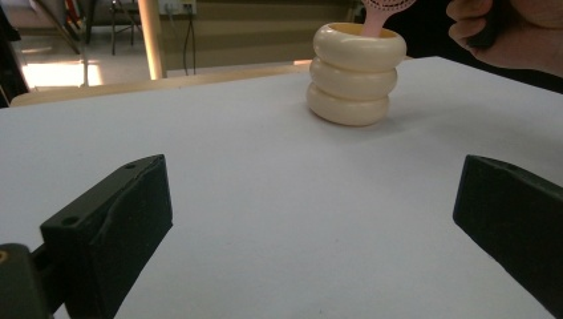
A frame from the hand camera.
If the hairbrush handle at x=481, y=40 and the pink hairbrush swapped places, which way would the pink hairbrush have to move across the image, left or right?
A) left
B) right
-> B) right
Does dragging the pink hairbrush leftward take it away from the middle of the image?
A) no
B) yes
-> A) no
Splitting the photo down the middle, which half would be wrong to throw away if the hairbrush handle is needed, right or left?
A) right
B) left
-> A) right
